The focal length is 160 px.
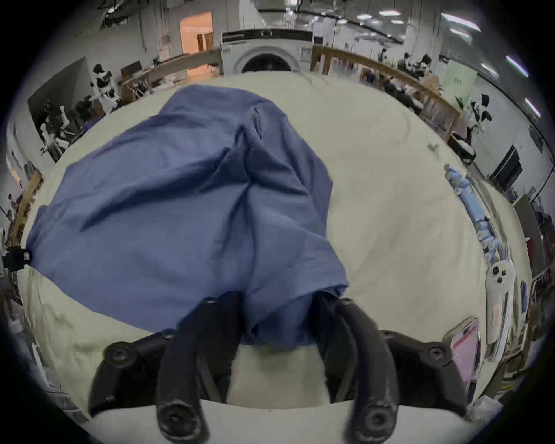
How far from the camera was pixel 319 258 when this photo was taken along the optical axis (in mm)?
94

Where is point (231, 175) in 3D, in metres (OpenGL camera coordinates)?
(-0.038, 0.038, -0.130)

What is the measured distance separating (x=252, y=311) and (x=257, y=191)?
0.08 metres

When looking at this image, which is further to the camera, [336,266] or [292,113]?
[292,113]

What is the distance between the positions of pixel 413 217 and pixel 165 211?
0.25 meters

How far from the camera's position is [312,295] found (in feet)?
0.27

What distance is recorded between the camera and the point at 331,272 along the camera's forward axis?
0.09 metres

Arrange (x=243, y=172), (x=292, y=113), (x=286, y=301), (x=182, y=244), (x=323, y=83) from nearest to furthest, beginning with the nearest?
(x=286, y=301) → (x=182, y=244) → (x=243, y=172) → (x=292, y=113) → (x=323, y=83)

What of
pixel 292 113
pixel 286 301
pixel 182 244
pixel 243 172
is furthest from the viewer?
pixel 292 113

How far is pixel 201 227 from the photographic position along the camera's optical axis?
11.0cm

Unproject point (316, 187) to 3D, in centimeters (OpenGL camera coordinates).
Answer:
(3.1, 2.8, -12.9)

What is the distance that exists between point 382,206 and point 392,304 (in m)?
0.10

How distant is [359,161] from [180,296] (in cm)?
23.0

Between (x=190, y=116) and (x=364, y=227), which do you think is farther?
(x=190, y=116)

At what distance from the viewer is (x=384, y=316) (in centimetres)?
9.7

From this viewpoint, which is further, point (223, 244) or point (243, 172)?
point (243, 172)

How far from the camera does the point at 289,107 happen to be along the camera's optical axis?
25.6cm

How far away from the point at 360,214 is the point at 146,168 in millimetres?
254

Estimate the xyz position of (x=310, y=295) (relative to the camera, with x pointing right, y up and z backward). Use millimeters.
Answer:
(18, -39, -81)

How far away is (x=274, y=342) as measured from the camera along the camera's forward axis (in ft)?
0.25

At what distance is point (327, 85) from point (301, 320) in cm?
58.4

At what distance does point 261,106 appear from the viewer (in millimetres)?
198

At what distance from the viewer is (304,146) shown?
14.7 centimetres
